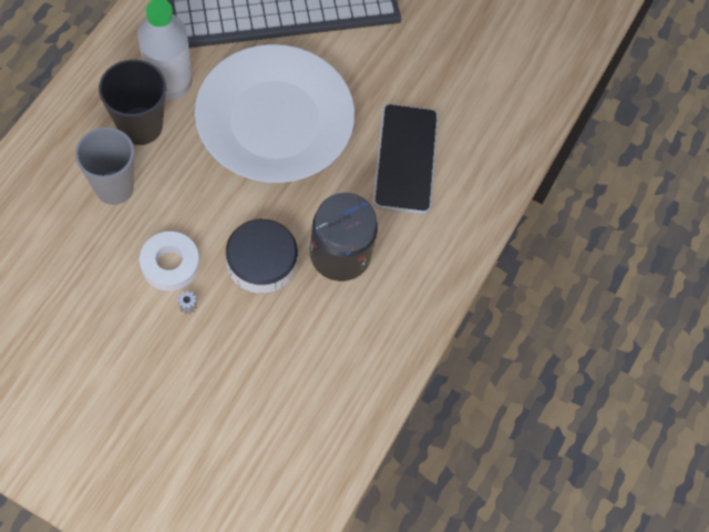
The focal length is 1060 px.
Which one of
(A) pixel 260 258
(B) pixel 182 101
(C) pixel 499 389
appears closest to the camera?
(A) pixel 260 258

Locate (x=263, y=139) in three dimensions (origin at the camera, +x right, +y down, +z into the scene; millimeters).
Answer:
(-115, -159, 1331)

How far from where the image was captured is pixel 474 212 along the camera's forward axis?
131.9 centimetres

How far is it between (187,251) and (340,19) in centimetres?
38.5

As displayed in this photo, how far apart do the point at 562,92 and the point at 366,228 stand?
15.05 inches

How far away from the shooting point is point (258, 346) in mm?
1230

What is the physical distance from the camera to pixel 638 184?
2.330 metres

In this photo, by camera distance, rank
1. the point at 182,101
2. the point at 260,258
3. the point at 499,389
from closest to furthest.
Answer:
the point at 260,258
the point at 182,101
the point at 499,389

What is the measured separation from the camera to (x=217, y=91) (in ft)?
4.400

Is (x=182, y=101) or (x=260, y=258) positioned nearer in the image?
(x=260, y=258)

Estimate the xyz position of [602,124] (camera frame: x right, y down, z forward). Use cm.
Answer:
(55.5, -31.7, 238.2)

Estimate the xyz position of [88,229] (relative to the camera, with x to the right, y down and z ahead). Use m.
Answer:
(-0.318, -0.043, 1.270)

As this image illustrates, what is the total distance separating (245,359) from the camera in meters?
1.223

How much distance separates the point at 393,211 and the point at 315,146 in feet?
0.422

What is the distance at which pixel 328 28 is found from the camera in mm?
1396

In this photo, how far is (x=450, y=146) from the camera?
1.353 metres

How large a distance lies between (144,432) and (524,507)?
105.8cm

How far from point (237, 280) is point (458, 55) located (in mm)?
436

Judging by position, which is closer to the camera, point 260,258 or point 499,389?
point 260,258

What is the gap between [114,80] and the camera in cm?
127.3

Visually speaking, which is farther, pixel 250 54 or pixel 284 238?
pixel 250 54

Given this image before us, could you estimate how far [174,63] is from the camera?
1.279m

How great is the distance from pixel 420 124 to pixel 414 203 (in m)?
0.112
